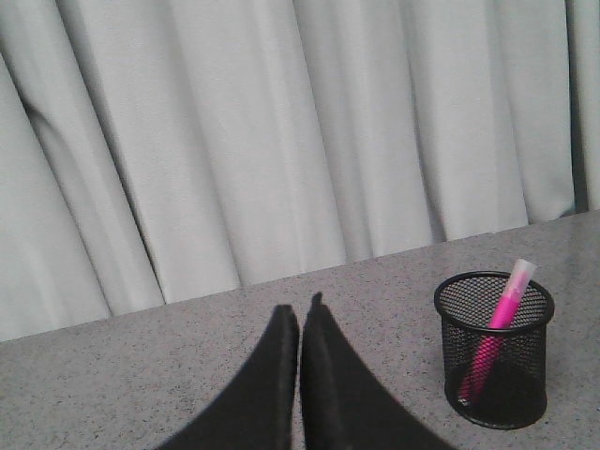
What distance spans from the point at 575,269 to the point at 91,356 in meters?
0.59

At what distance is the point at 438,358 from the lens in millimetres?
460

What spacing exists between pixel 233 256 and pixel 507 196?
1.349 ft

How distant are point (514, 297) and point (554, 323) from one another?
143 millimetres

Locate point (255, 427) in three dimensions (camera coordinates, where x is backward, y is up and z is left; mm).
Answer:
(-65, -31, 6)

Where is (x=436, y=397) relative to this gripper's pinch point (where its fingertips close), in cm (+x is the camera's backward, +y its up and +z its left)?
(-29.7, -13.6, -12.1)

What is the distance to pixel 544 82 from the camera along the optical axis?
2.238 ft

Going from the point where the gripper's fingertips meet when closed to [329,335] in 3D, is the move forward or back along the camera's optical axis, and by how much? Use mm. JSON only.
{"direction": "back", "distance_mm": 23}

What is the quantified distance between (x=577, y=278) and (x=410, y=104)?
0.30 meters

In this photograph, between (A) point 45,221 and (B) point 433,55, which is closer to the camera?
(A) point 45,221

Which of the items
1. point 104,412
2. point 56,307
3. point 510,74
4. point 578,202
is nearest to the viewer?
point 104,412

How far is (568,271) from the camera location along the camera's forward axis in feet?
1.87

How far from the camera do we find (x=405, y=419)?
68mm

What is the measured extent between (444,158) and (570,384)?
344 millimetres

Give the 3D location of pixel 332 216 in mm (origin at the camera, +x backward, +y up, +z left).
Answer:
(-649, -14, -45)

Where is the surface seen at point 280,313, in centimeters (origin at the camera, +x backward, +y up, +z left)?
(-10.4, -2.4, 0.4)

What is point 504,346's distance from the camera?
1.117 ft

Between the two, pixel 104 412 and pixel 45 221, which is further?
pixel 45 221

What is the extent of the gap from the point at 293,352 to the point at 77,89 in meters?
0.54

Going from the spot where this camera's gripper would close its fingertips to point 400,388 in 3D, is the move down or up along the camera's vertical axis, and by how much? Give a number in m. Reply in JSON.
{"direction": "down", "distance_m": 0.135}

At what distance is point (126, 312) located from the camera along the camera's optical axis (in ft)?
2.12

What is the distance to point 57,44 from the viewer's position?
0.52 meters

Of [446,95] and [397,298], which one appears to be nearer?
[397,298]

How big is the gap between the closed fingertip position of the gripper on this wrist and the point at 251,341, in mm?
438

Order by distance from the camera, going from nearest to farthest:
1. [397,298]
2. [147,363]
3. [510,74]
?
[147,363]
[397,298]
[510,74]

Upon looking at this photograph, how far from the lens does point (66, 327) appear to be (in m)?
0.63

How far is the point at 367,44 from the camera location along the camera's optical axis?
57.8 cm
